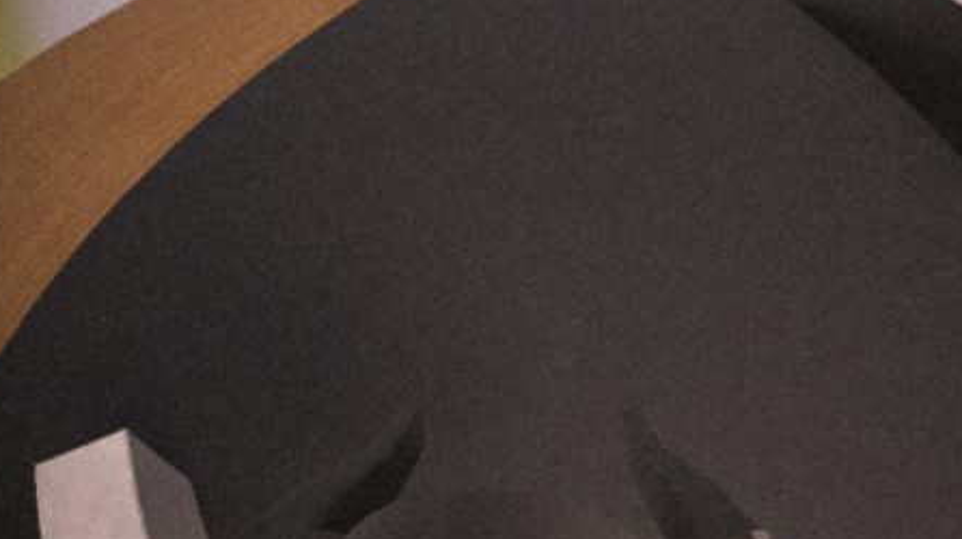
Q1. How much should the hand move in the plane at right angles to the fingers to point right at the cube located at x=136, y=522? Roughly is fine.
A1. Adjust 13cm left and 4cm down.

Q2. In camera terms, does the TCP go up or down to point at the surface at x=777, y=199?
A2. Needs to go up.

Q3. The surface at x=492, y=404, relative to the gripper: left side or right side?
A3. Hmm, left.

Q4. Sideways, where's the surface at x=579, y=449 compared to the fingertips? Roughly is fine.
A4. Best guess: 2cm right.

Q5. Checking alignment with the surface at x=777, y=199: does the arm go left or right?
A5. It's right for the surface at x=777, y=199.

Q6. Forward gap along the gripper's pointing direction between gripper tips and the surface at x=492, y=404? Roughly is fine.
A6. Still 8cm.

